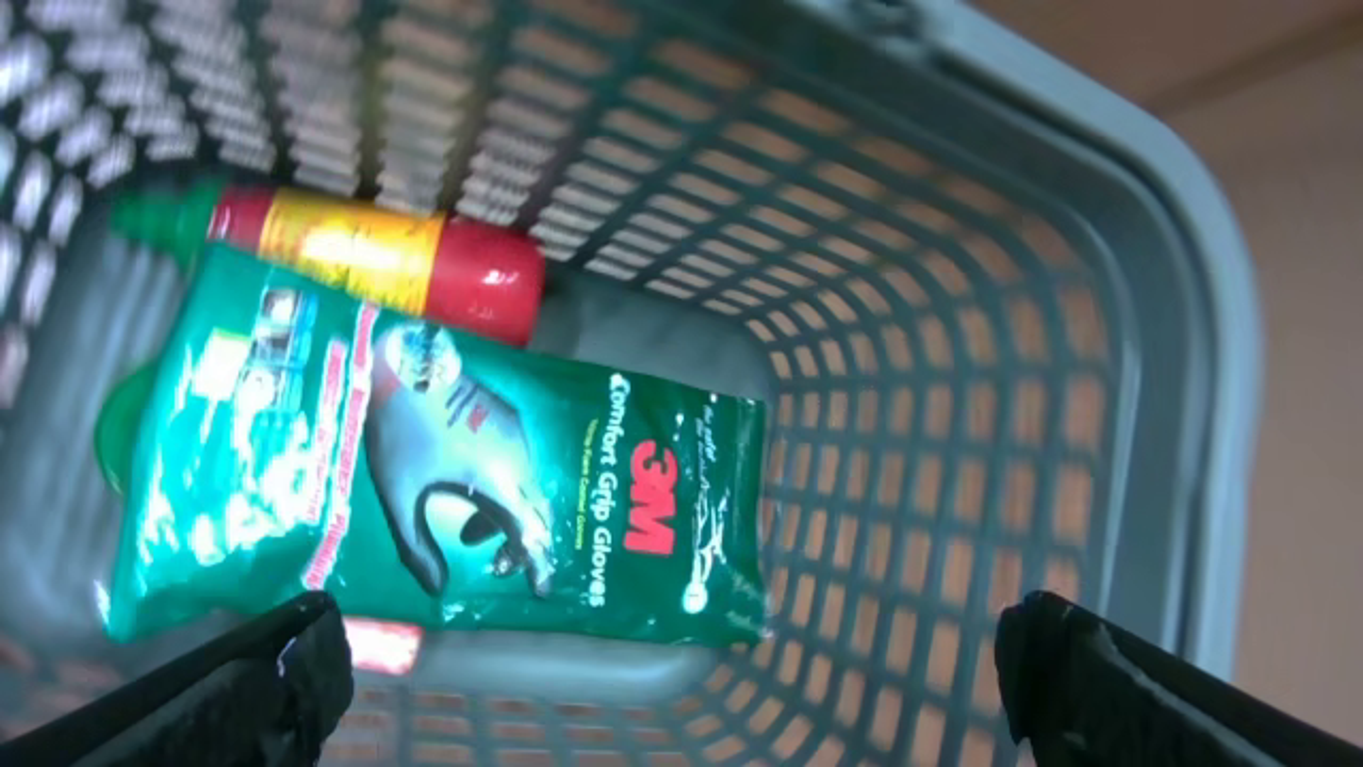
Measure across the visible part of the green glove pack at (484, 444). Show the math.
True size ≈ 32.4 cm
Opposite edges: (96, 442), (761, 447)
Size in the image = √((761 - 96)² + (447 - 442)²) = 665 px
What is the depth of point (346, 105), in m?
0.25
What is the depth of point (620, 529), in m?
0.36
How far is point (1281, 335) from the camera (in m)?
0.51
